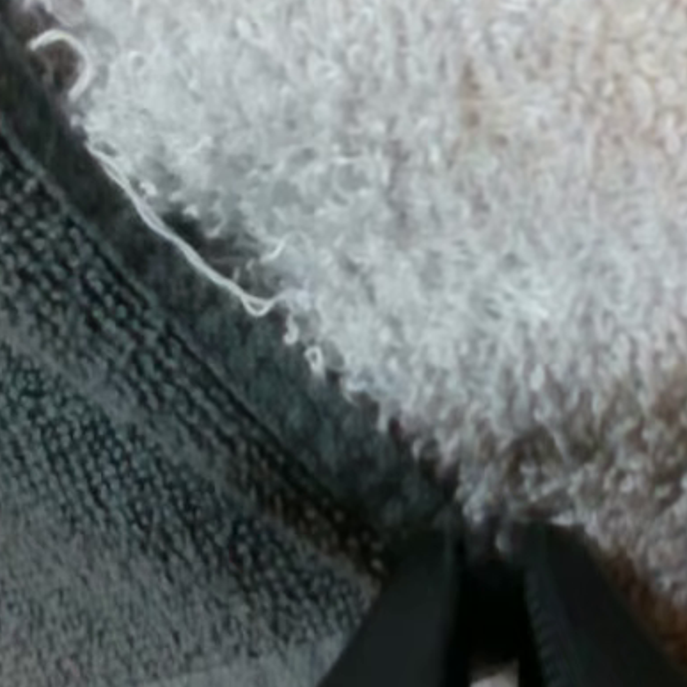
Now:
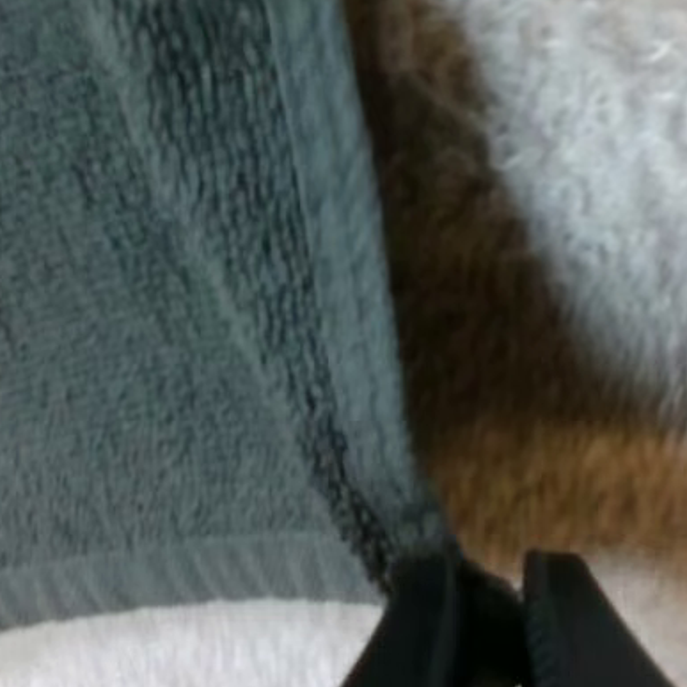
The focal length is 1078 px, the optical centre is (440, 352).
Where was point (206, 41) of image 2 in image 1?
out of view
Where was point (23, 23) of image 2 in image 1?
out of view
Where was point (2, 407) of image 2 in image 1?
out of view
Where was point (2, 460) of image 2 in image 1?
out of view
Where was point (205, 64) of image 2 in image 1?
out of view
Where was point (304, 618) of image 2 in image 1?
out of view
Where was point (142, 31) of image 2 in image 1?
out of view
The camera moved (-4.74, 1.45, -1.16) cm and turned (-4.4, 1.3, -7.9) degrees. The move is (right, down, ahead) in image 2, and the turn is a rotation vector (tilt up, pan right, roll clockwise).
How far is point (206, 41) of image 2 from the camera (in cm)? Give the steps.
Match in image 1: out of view, so can't triangulate
Depth ≈ 13.4 cm
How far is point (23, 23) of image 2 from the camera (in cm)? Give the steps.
Match in image 1: out of view, so can't triangulate
Depth ≈ 14.9 cm
